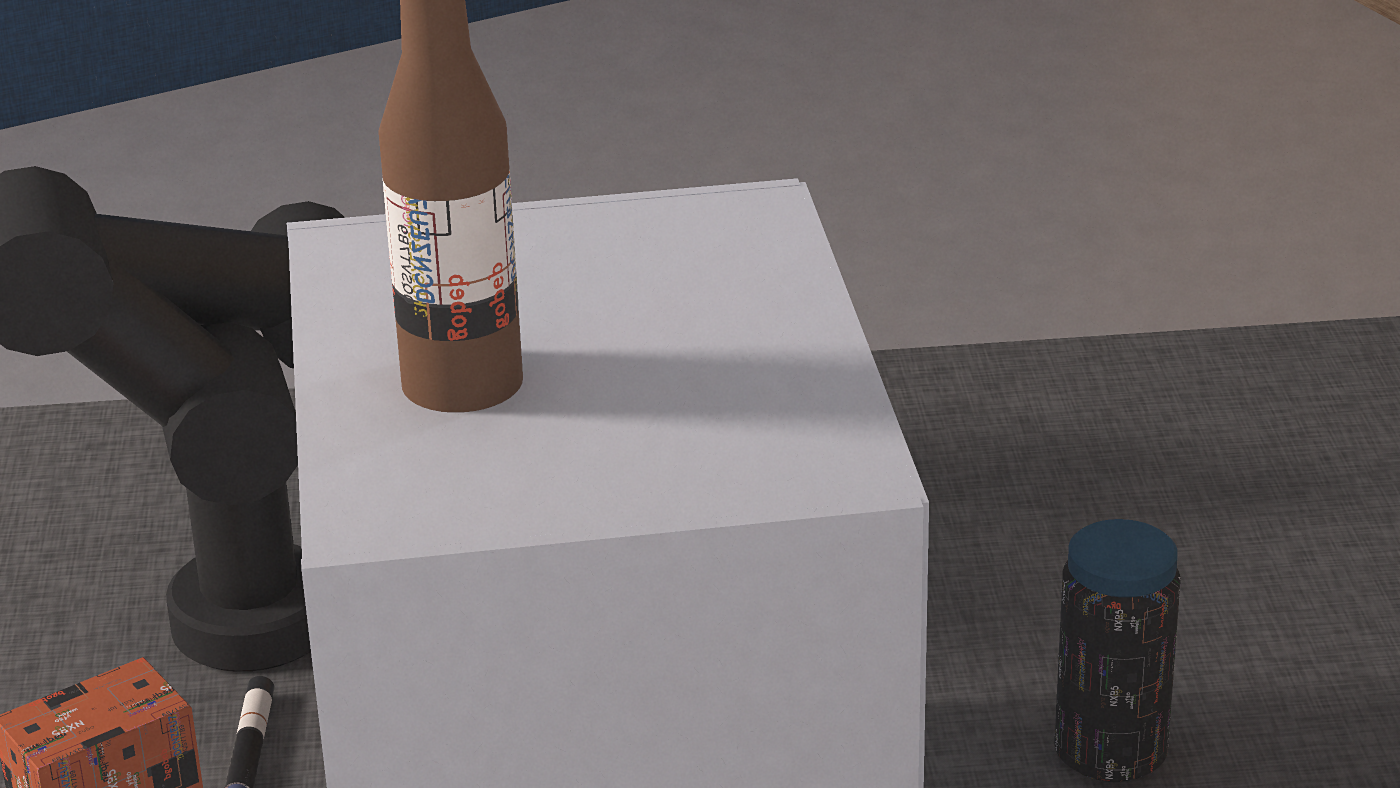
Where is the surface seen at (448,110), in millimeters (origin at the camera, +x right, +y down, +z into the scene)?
(-115, -130, 1326)

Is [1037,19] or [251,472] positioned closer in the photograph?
[251,472]

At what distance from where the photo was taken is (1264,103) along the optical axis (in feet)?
14.95

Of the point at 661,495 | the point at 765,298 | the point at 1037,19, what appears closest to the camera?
the point at 661,495

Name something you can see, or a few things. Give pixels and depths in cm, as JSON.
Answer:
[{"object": "jar", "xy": [1117, 650], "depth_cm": 166.7}]

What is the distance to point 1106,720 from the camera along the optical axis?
169.4cm

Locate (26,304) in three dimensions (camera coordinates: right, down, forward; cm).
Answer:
(-39.0, -5.2, 167.6)

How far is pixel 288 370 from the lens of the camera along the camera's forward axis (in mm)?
3919

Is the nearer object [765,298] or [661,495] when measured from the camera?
[661,495]

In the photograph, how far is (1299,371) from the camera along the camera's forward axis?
2.13 metres

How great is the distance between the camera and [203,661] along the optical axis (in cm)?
183.9

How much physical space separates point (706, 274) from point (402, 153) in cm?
23.3

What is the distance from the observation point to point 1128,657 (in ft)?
5.48

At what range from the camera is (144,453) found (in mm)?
2068

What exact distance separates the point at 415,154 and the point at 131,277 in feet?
1.48

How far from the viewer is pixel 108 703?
1532mm

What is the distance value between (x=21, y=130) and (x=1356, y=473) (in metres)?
3.04

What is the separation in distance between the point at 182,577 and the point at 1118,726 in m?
0.61
